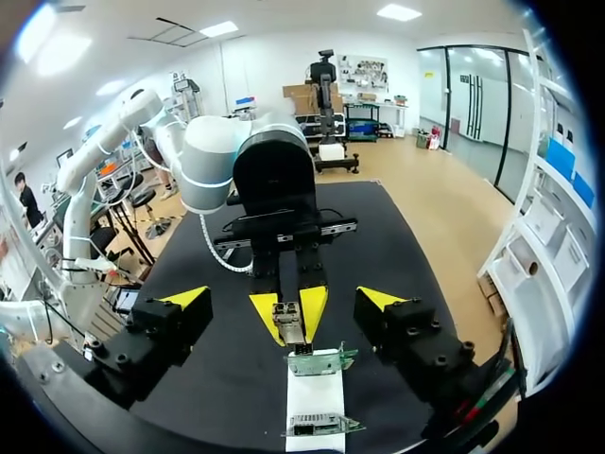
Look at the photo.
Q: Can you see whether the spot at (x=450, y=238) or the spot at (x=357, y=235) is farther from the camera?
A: The spot at (x=450, y=238) is more distant.
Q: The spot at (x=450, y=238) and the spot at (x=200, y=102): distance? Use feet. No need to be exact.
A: 14 feet or so.
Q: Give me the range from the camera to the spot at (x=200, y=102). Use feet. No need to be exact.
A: I'd say 10 feet.
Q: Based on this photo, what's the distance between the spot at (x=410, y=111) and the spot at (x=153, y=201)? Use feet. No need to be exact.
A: About 17 feet apart.
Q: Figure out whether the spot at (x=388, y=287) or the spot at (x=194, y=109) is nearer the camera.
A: I'd say the spot at (x=388, y=287).
